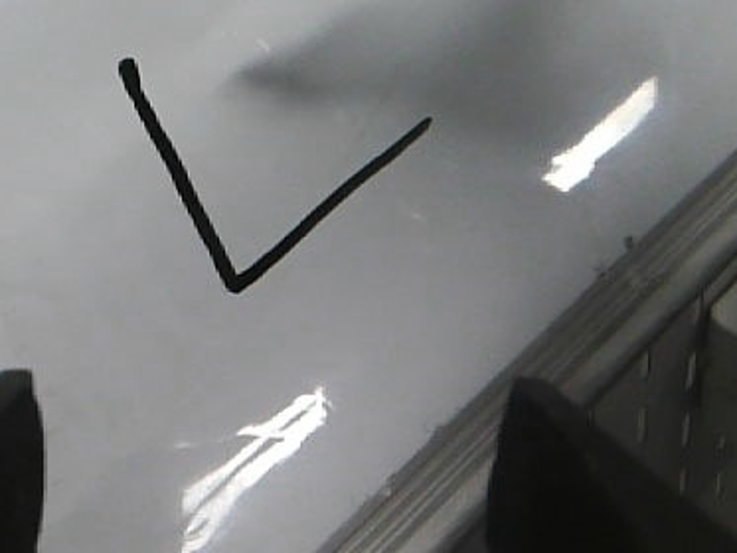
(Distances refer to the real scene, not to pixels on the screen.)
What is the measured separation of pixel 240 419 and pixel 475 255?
0.245 ft

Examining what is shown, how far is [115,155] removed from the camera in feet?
0.71

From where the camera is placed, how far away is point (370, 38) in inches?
9.98

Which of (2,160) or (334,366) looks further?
(334,366)

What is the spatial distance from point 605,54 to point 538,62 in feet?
0.08

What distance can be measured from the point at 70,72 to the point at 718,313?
32.7 centimetres

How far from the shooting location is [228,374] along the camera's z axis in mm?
218

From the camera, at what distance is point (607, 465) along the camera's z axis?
9.8 cm

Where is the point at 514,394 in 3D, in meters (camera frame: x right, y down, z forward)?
(0.016, 0.013, 0.113)

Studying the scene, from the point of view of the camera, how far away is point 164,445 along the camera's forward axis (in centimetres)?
20.9

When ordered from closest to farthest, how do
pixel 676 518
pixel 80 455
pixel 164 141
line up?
pixel 676 518
pixel 80 455
pixel 164 141

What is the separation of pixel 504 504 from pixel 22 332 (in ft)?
0.41

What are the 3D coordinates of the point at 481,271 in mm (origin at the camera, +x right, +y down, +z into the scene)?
(28, -2, 252)

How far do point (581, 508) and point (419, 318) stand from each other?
0.488 ft

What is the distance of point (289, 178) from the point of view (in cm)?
23.5

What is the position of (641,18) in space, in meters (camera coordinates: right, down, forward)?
(0.081, -0.077, 0.295)

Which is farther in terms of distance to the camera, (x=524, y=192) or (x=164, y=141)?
(x=524, y=192)

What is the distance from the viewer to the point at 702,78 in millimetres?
299

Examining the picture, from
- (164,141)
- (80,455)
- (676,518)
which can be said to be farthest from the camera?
(164,141)

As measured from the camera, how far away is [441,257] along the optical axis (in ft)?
0.81

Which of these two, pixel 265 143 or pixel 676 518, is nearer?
pixel 676 518

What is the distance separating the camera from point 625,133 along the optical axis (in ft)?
0.92
